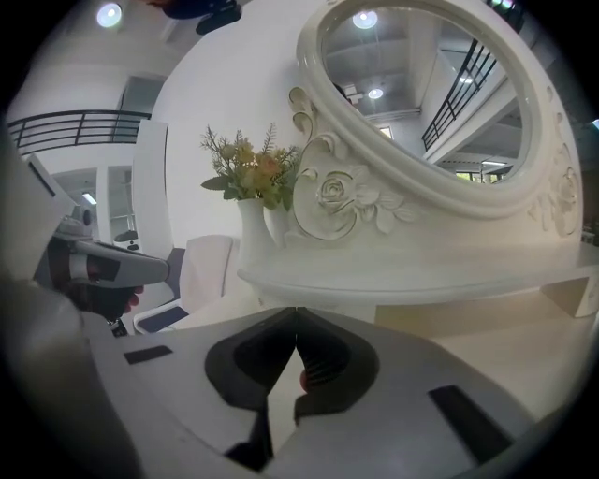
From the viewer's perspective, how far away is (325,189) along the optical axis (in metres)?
0.21

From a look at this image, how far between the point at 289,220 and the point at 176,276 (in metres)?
0.85

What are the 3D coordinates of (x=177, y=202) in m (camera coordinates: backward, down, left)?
(-0.670, -0.207, 0.726)

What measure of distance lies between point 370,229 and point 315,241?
97mm

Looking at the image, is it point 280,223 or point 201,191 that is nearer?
point 280,223

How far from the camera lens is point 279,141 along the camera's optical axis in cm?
27.9

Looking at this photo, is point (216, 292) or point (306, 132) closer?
point (306, 132)

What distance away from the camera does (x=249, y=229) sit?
0.28 m

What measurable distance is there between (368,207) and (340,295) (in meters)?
0.15

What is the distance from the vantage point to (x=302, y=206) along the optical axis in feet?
0.83

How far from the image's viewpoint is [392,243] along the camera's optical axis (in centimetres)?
19.7

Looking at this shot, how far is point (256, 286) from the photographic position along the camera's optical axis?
161mm

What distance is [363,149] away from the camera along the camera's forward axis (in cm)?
17.8

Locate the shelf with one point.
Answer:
[421,272]

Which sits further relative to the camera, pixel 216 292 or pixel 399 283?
pixel 216 292

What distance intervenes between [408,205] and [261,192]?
25.5 centimetres

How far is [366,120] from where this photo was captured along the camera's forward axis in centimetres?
16.5

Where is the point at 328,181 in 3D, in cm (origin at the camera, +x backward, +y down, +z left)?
(-21.0, -8.7, -4.6)
